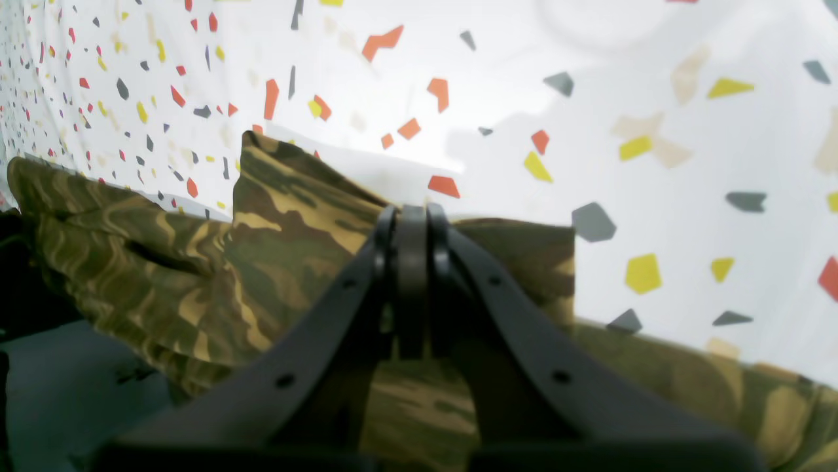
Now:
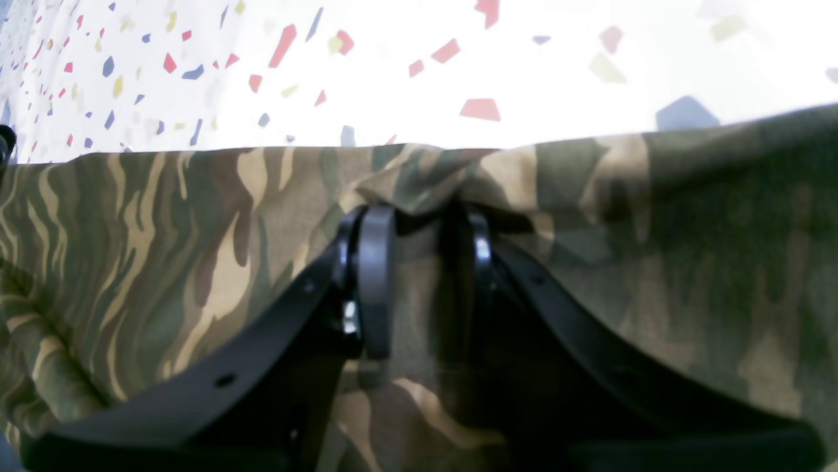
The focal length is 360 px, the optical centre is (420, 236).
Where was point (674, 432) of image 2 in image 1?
on the gripper
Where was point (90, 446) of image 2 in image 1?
on the gripper
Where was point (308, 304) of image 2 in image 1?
on the gripper
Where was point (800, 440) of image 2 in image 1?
on the gripper
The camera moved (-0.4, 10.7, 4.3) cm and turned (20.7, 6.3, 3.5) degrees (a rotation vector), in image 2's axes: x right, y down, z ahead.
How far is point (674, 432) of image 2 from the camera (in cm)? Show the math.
Same point in image 1: it moves with the camera, so can't triangulate
Depth by eye ≈ 4.4 cm
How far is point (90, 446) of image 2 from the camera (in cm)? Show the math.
Same point in image 1: it moves with the camera, so can't triangulate
Depth by eye ≈ 4.0 cm
